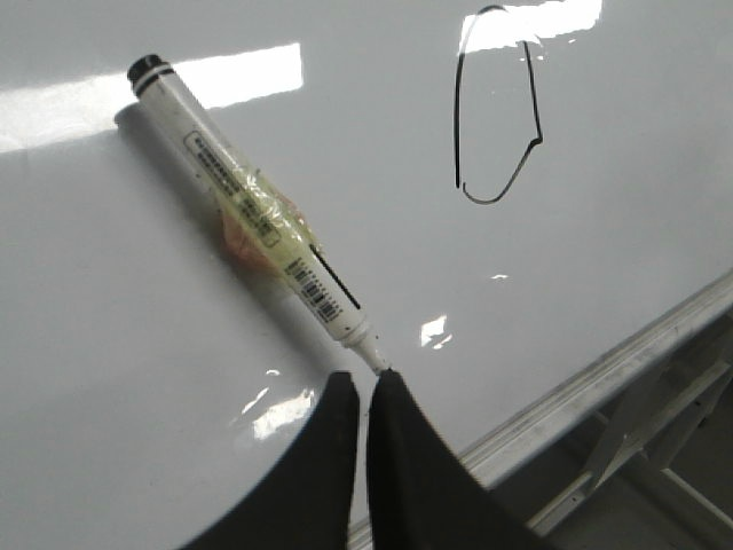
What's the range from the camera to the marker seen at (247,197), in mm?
Its depth is about 188mm.
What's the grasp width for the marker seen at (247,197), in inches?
It's about 0.7in across.
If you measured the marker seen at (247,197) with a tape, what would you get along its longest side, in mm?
140mm end to end.
